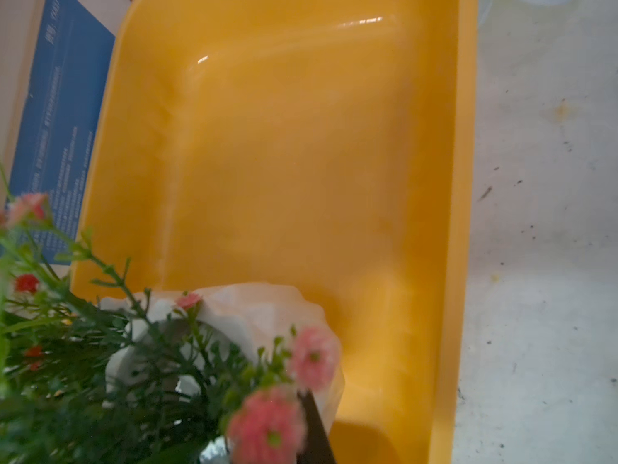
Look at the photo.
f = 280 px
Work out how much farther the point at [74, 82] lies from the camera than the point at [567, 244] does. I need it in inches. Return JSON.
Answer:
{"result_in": 1.1}
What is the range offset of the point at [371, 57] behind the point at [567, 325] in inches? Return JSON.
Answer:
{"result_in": 2.1}
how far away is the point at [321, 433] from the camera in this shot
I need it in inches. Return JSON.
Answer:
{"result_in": 2.8}
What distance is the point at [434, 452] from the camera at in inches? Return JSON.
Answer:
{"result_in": 4.6}
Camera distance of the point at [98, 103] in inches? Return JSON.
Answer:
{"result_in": 8.8}
